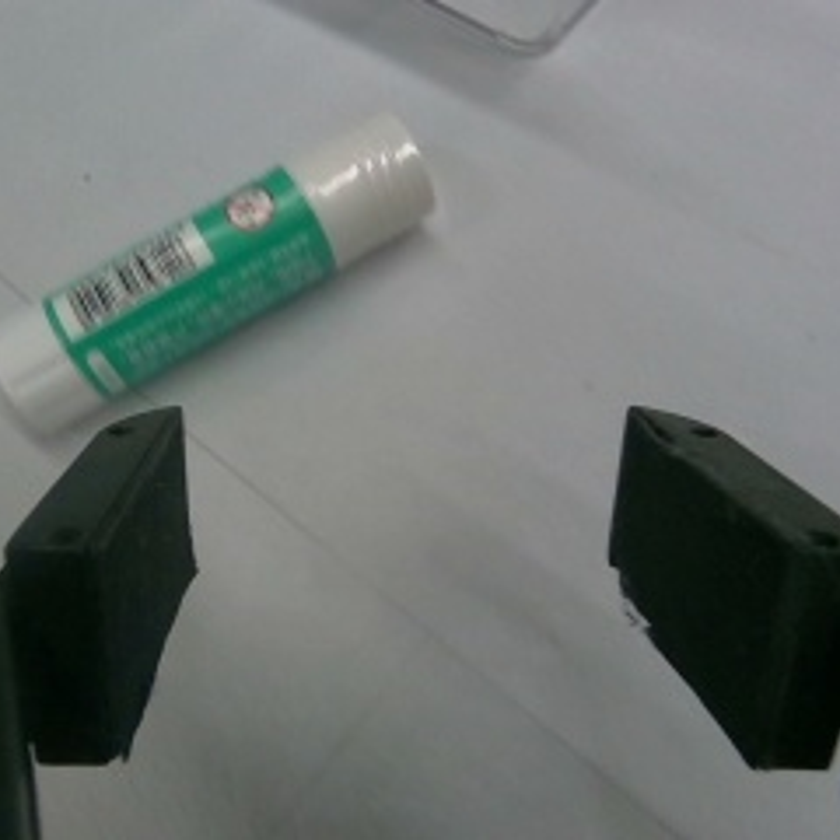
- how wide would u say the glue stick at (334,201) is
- About 2.3 cm
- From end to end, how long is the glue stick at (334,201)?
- About 9.6 cm
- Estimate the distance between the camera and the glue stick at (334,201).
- About 15.4 cm
